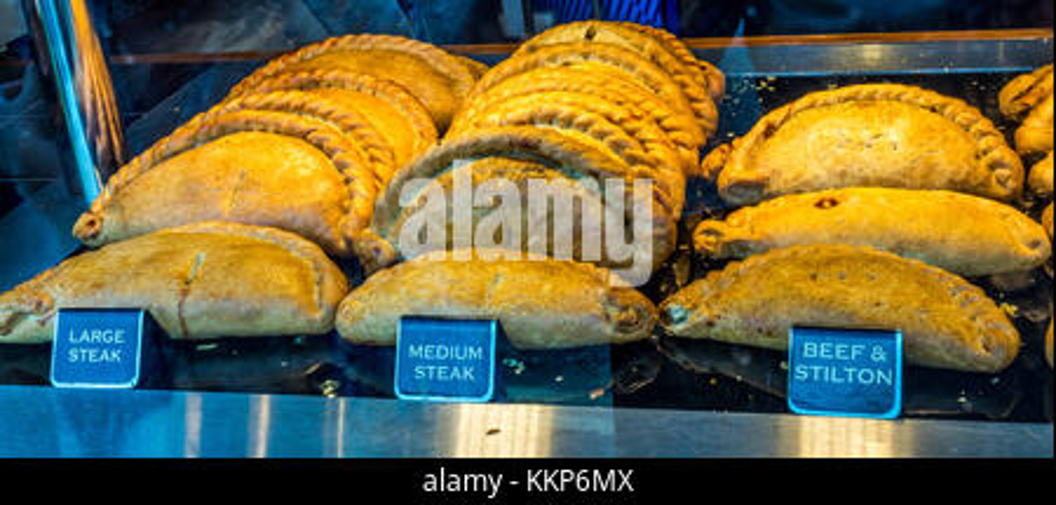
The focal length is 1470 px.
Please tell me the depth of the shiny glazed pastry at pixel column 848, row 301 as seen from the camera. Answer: around 80.8cm
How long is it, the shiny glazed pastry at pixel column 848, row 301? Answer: around 19.5cm
